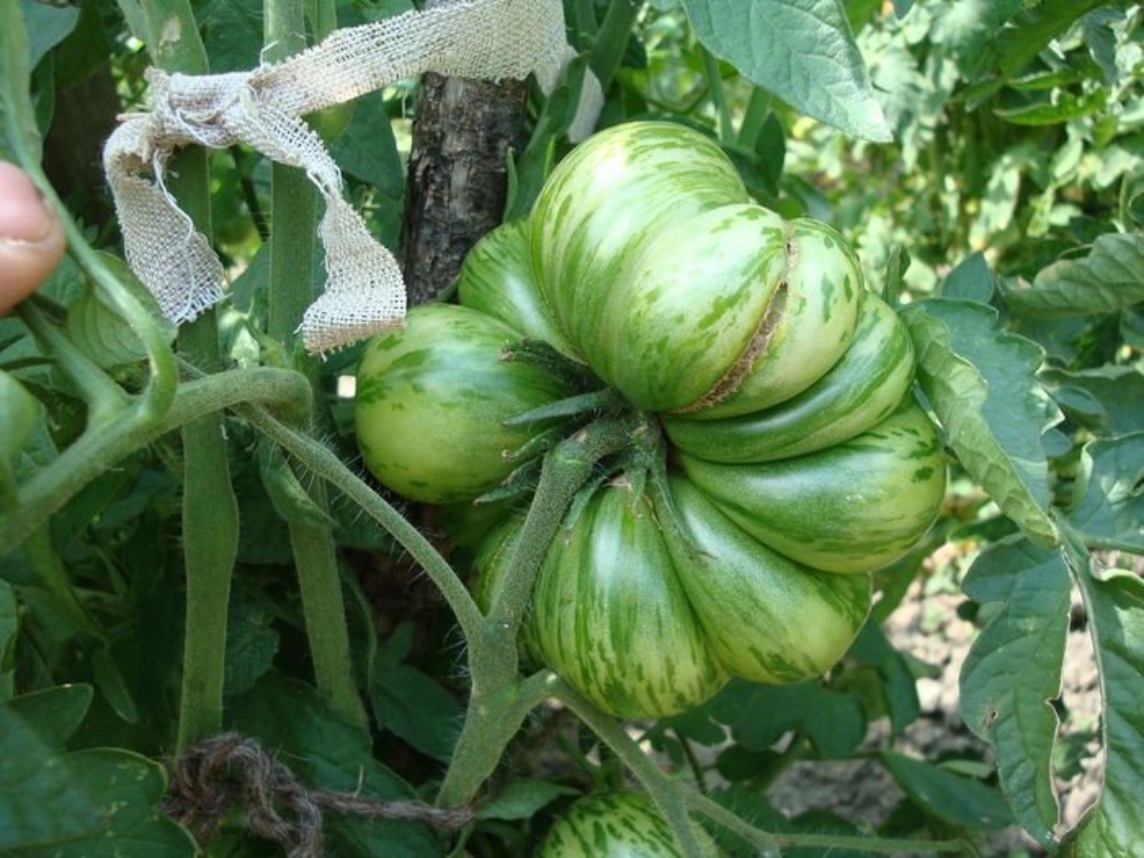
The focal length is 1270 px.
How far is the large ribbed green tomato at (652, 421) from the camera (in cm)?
25.4
